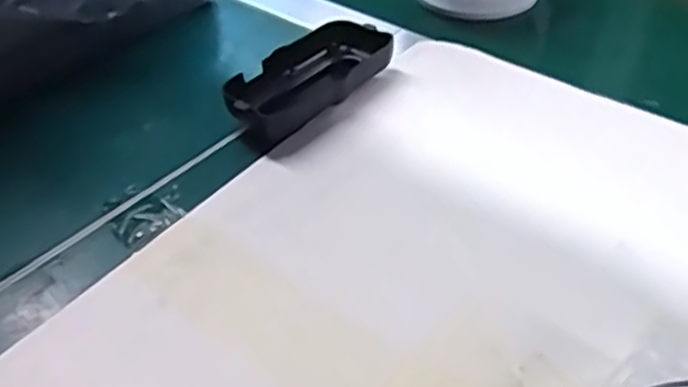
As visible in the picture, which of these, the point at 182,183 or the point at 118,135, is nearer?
the point at 182,183

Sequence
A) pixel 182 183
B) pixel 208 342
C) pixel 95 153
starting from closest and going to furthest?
pixel 208 342 < pixel 182 183 < pixel 95 153

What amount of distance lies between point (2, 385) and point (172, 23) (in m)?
0.30

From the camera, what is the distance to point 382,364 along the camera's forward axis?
1.073 feet

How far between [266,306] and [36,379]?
104mm

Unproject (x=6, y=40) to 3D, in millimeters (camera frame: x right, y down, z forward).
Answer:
(-213, -96, 446)

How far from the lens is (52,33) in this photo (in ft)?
1.50

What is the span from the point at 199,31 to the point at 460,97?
0.745ft

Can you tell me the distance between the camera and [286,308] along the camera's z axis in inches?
13.39

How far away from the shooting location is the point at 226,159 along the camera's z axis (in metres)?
0.40

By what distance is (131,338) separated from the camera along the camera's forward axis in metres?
0.32

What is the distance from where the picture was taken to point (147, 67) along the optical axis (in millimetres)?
532

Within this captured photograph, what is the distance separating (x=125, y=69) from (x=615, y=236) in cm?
34.8

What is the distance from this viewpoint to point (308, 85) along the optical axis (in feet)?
1.43

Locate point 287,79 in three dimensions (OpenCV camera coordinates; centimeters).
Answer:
(-3.4, -6.9, 43.2)

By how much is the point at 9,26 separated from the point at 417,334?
31.2 cm

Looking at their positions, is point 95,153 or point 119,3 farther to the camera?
point 95,153

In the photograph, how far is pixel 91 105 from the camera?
20.35 inches

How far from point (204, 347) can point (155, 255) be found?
0.06 meters

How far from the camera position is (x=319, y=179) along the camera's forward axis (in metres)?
0.39

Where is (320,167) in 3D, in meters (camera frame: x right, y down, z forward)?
(-0.013, -0.014, 0.395)

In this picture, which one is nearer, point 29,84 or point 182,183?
point 182,183

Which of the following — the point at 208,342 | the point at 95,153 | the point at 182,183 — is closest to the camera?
the point at 208,342
